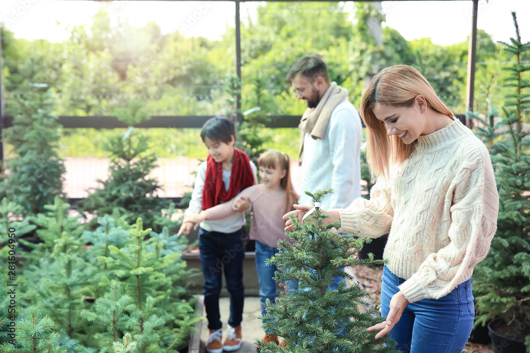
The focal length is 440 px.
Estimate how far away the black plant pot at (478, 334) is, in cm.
326.2
